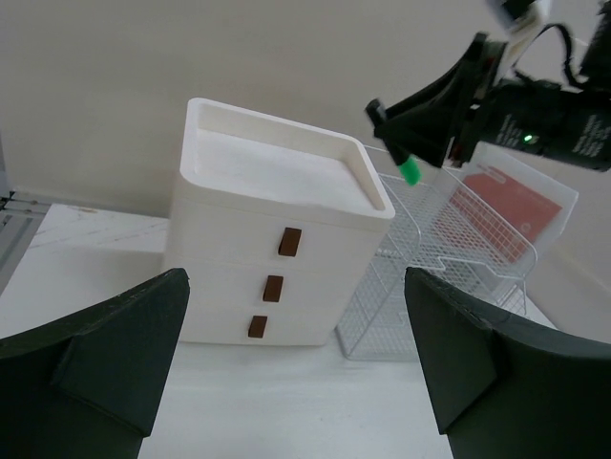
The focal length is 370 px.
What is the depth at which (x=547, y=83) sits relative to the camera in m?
0.294

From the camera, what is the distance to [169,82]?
2.022 feet

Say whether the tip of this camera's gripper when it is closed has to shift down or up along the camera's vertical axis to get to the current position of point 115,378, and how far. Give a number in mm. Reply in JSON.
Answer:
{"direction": "down", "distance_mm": 20}

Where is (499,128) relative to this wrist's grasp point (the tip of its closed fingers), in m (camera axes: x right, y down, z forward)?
(0.165, -0.105, 0.159)

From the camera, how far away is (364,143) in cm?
75.8

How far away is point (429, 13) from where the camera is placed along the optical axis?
63.7 centimetres

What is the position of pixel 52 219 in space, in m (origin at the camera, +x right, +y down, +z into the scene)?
(-0.437, -0.027, 0.633)

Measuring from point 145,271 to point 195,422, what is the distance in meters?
0.267

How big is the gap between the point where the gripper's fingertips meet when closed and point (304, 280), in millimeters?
343

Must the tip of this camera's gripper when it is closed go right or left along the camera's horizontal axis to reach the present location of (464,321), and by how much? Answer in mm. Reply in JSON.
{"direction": "right", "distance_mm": 44}

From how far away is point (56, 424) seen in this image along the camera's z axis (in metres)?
0.073

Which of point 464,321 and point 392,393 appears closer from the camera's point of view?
point 464,321

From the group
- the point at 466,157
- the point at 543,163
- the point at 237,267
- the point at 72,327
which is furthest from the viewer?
the point at 543,163

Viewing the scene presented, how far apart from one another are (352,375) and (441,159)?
0.368 metres

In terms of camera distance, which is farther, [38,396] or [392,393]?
[392,393]

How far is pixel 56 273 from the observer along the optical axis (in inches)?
21.53

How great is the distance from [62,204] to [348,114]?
21.79 inches

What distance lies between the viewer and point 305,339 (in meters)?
0.573

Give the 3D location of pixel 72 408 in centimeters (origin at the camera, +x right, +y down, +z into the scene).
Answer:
(-4.9, 3.6, 7.7)

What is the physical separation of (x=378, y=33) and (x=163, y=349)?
2.180 ft

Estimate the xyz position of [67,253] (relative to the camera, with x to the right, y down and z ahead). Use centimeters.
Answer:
(-37.9, 3.0, 58.2)

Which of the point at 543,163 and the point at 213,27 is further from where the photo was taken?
the point at 543,163

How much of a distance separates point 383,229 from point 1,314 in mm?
496

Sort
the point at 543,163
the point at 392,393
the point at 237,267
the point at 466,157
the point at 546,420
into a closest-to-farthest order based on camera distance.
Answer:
the point at 546,420
the point at 466,157
the point at 237,267
the point at 392,393
the point at 543,163

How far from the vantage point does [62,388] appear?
7.4 cm

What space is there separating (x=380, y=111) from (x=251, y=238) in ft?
0.645

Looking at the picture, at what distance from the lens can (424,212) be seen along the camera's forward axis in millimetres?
822
